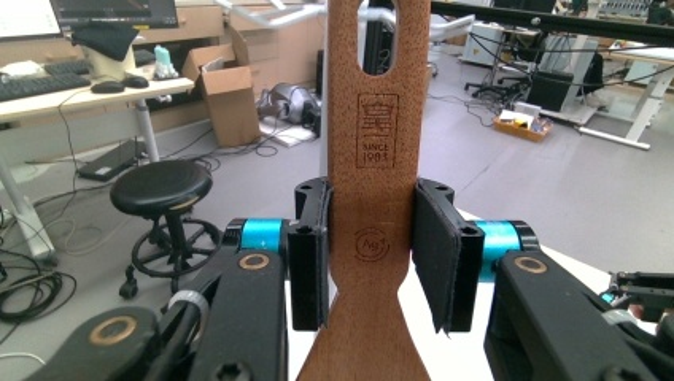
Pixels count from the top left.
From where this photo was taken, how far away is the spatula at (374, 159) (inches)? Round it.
Approx. 4 inches.
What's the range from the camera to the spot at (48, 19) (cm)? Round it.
Approx. 127 centimetres.
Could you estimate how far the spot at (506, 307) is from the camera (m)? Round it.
Approx. 0.07 metres.
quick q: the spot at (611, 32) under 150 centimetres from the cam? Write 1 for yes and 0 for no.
1
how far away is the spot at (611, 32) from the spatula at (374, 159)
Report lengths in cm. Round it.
Approx. 115 centimetres.
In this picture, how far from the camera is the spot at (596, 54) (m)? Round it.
Approx. 3.18 metres.
